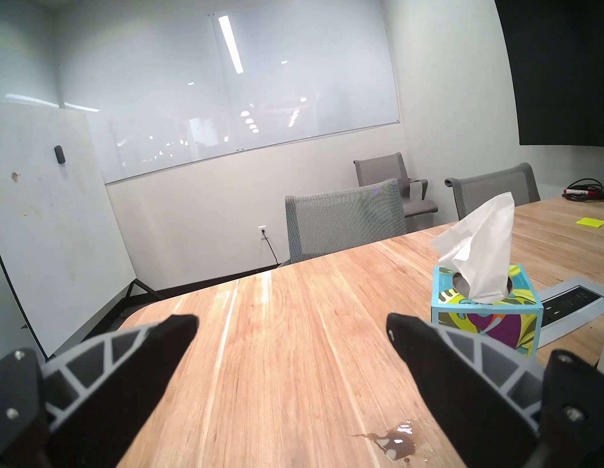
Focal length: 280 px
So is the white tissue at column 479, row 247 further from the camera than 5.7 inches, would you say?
yes
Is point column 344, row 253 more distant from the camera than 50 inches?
no
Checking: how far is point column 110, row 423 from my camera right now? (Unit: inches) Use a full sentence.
The range from the camera to point column 110, row 423 is 2.4 inches.
